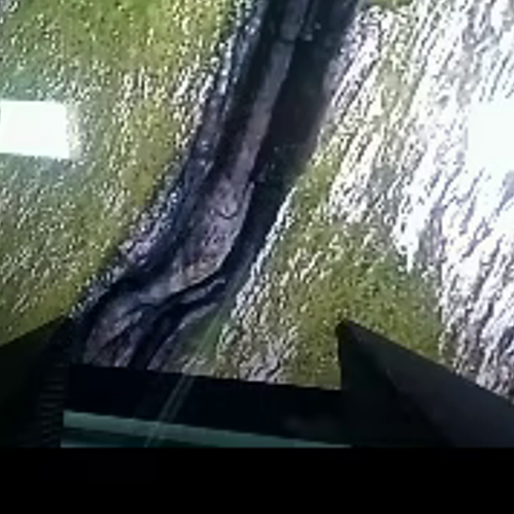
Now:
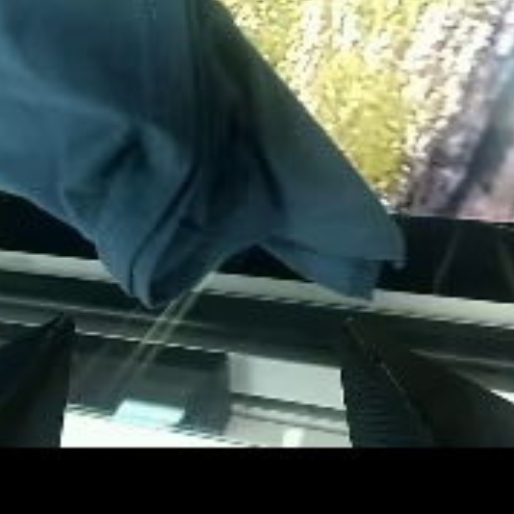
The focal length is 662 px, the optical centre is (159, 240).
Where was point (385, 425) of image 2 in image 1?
on the gripper
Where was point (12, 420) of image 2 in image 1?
on the gripper
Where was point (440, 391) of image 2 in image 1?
on the gripper
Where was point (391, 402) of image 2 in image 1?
on the gripper
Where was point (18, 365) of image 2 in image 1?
on the gripper
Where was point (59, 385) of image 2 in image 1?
on the gripper
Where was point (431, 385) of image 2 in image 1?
on the gripper
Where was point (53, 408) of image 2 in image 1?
on the gripper
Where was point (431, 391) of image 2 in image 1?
on the gripper
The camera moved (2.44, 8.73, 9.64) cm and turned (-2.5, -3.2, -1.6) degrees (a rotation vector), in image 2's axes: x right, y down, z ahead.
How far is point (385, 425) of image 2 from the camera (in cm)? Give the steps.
In image 1: it moves with the camera, so can't triangulate
Estimated depth ≈ 13.6 cm
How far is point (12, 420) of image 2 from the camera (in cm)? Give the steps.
In image 1: it moves with the camera, so can't triangulate
Estimated depth ≈ 12.8 cm
